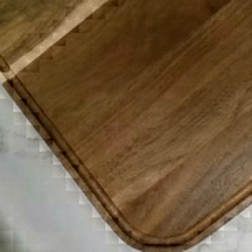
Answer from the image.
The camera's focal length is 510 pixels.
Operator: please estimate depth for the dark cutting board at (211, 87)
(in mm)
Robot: 443 millimeters
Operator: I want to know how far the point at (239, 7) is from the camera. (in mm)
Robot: 441 millimeters
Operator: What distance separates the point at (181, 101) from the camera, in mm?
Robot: 448 millimeters
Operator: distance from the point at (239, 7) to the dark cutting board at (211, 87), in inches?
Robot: 3 inches
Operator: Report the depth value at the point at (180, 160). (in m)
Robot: 0.45 meters
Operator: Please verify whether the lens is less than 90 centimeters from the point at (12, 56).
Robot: yes
